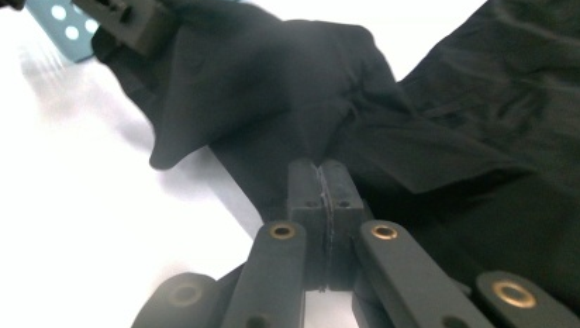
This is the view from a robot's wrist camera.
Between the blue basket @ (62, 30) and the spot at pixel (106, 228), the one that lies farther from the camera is the blue basket @ (62, 30).
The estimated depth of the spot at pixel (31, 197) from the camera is 0.171 meters.
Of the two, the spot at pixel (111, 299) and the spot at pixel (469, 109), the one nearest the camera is the spot at pixel (111, 299).
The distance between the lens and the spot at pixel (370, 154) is 0.156 meters.
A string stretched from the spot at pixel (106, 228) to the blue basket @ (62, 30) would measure 0.169 meters.
